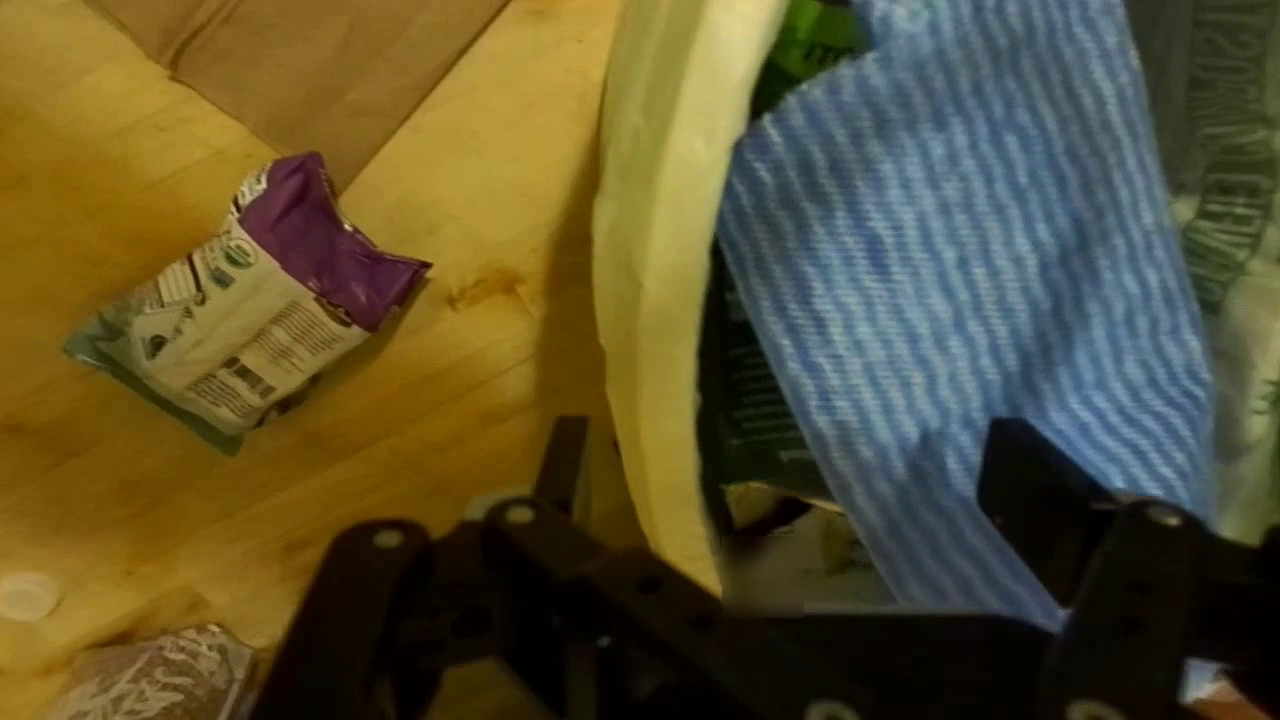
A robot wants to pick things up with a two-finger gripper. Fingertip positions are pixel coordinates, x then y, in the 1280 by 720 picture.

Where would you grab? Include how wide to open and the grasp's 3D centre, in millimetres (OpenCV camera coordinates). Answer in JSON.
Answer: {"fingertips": [[172, 236], [337, 372]], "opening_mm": 90, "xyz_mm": [-176, -25, 336]}

